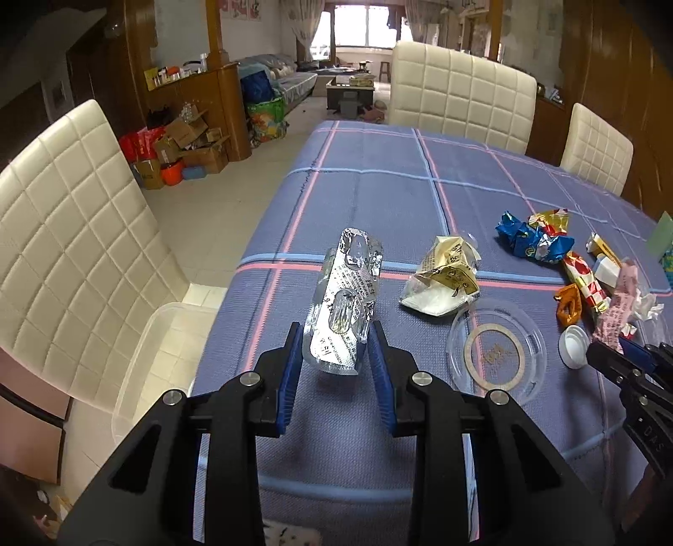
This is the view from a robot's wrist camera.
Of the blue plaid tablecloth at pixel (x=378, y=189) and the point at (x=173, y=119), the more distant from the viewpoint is the point at (x=173, y=119).
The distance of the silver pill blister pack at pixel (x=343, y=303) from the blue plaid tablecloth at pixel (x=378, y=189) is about 21 cm.
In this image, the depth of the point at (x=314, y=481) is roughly 11 cm.
